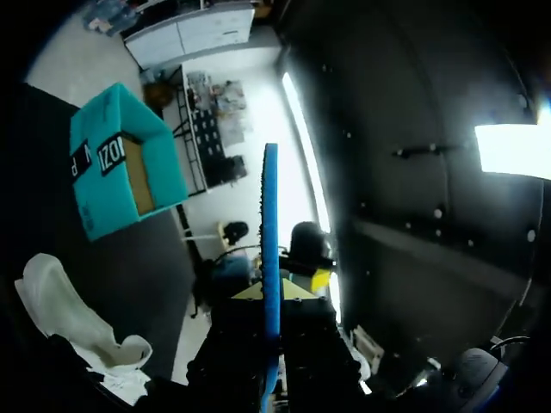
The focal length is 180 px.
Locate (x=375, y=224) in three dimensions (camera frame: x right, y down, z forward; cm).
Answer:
(158.7, 21.9, 257.8)

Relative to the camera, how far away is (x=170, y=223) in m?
0.742

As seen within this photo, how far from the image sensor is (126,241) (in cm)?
35.7

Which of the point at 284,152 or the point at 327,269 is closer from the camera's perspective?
the point at 327,269

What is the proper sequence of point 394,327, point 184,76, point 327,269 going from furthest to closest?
1. point 394,327
2. point 184,76
3. point 327,269

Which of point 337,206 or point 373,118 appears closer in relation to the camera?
point 373,118

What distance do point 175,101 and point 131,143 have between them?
308.8 centimetres

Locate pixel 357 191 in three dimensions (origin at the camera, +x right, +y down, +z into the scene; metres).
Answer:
(1.586, -0.383, 3.266)

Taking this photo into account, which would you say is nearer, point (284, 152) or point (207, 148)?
point (207, 148)

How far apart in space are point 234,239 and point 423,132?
3.144m

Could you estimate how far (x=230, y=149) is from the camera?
2.969 m

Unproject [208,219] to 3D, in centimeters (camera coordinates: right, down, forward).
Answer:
(-117.2, 15.1, 303.2)

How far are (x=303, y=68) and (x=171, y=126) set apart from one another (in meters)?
2.714

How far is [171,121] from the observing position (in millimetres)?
2620

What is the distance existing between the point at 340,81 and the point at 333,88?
0.857 ft

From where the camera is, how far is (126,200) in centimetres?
22.3

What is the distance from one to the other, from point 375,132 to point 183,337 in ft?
12.513

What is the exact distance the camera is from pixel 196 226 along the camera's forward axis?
9.828ft

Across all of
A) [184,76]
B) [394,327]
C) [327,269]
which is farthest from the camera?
[394,327]

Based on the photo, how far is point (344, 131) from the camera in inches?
118.55

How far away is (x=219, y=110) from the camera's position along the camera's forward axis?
2.801 m

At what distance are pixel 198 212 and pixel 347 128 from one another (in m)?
3.098

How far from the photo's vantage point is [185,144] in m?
2.767
